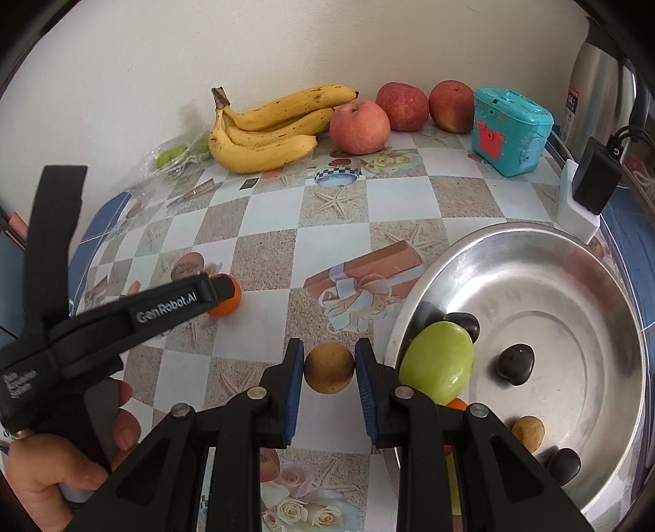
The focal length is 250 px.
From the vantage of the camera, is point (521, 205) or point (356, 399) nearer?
point (356, 399)

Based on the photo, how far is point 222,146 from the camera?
0.29 m

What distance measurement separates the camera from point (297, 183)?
26.3 cm

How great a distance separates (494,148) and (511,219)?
3.47 inches

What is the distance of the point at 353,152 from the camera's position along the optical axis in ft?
0.86

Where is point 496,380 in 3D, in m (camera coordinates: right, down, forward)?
(0.113, 0.066, 0.130)

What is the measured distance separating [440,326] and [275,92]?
1.326ft

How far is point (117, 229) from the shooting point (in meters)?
0.36

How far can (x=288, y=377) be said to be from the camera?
0.09 meters

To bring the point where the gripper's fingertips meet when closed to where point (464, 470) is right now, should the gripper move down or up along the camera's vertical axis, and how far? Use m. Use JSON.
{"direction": "down", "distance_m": 0.021}

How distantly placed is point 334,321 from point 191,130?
45.2 cm

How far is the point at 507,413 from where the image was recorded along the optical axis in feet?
0.38

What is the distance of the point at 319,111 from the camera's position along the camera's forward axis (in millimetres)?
276

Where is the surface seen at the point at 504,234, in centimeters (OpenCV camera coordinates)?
(12.8, -3.4, 14.6)

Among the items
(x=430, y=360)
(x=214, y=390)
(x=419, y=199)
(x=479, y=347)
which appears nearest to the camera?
(x=430, y=360)

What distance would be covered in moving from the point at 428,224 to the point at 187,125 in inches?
18.08

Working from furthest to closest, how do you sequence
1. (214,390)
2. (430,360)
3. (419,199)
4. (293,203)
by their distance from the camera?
(293,203)
(419,199)
(214,390)
(430,360)

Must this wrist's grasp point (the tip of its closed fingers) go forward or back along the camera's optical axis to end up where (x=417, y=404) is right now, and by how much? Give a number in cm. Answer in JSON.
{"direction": "back", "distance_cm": 5.9}

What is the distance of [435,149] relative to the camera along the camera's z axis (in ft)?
0.82

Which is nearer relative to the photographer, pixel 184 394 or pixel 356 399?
pixel 356 399

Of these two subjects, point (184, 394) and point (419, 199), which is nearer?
point (184, 394)

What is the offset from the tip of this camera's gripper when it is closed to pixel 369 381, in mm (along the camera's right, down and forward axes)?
(15, 0, -42)

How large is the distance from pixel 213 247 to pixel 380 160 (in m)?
0.21

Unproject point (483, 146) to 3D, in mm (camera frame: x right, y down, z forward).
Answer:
(178, -153, 213)

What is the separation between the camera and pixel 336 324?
17.8 cm

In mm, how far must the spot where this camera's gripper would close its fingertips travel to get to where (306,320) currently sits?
58

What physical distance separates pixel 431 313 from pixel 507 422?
9.6 centimetres
